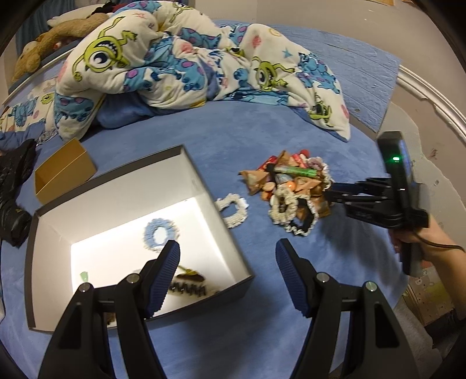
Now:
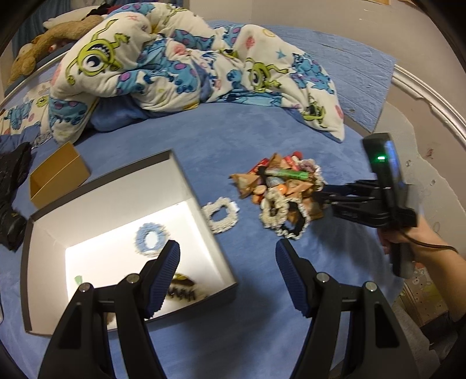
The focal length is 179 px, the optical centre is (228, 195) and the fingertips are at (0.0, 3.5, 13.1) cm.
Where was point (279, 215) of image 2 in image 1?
[289, 211]
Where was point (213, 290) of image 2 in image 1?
[223, 286]
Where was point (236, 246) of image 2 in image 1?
[245, 242]
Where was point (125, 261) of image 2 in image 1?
[132, 257]
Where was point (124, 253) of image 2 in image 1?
[131, 249]
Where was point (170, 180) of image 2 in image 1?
[180, 175]
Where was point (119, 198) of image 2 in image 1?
[128, 193]
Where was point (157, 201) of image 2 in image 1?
[166, 196]
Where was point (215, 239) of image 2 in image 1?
[229, 234]
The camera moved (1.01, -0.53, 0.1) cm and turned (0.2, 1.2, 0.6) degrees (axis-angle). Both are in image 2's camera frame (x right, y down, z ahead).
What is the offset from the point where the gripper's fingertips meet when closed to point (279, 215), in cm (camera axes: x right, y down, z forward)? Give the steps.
Match in image 1: (289, 211)
Lens distortion: small
Corrected for the turn = (289, 211) rotated by (-0.2, -1.2, -0.6) degrees = (285, 211)
Shift in x = 285 - 279 = 6 px, too small to triangulate
Estimated depth ~ 27.3 cm
Right of the camera ~ 8.1 cm
Down from the camera ~ 3.2 cm
From the fingertips = (right, down, depth) - fingertips = (8.1, 3.2, 27.3) - (0.0, 3.5, 13.1) = (8.1, -0.3, 14.2) cm
Between the fingers? no
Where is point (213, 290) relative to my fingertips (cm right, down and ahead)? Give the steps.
Match in image 1: (223, 286)
Lens distortion: too large to triangulate
Estimated depth ~ 23.1 cm
Right of the camera ~ -2.1 cm
Down from the camera ~ 13.7 cm
From the fingertips = (right, down, depth) - fingertips = (-2.1, 13.7, 23.1) - (0.0, 3.5, 13.1) = (-2.1, 10.2, 10.0) cm
Between the fingers? no
